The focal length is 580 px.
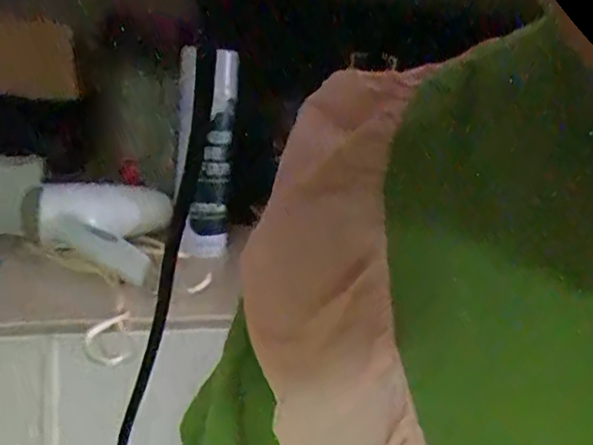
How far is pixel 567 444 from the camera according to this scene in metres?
0.148

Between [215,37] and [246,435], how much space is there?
49.5 centimetres

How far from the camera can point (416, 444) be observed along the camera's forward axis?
16.6 centimetres

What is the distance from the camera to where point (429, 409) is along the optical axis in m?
0.165

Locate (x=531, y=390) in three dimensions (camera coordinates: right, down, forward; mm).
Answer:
(63, 45, 155)

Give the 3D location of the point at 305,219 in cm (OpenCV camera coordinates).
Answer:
(0.3, -0.1, 17.6)

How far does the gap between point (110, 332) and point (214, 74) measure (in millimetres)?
289

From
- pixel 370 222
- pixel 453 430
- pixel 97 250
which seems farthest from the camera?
pixel 97 250

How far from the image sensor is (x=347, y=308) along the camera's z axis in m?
0.177

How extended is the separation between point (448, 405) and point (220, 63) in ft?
1.683

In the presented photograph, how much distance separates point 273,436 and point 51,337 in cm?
32.6

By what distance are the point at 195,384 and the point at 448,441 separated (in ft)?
1.246

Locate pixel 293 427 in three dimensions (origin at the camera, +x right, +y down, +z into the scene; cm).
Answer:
(-0.1, 6.1, 17.5)

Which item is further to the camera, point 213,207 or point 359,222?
point 213,207

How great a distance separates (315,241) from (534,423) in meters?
0.077

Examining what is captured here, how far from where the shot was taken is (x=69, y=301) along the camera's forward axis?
53.5cm

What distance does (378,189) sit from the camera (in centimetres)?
18.4

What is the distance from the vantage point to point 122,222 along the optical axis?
25.69 inches

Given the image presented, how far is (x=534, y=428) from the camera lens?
152mm

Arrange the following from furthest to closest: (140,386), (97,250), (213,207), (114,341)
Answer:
(213,207)
(97,250)
(114,341)
(140,386)

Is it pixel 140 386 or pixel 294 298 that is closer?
pixel 294 298

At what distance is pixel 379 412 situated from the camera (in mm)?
175
